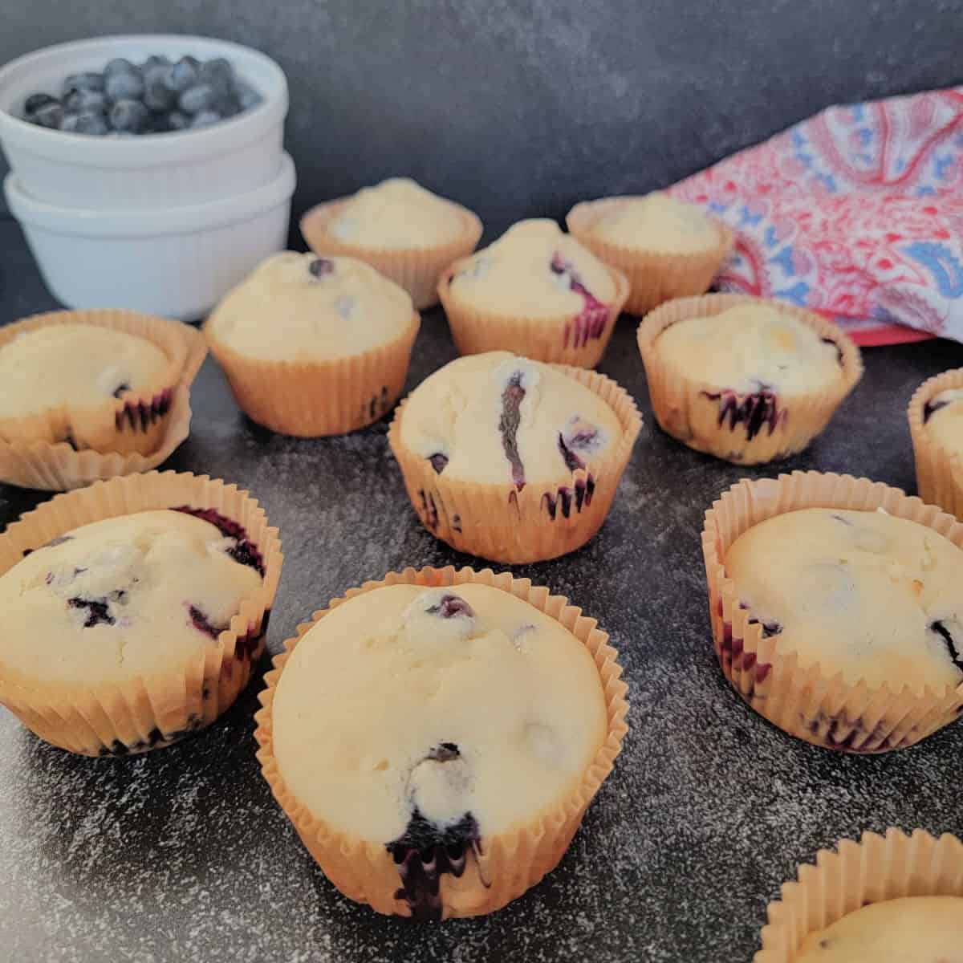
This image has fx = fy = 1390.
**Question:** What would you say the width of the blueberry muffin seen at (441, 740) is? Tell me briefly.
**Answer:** Somewhere near 7 cm.

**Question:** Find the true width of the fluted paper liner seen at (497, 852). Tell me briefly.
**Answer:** About 7 cm.

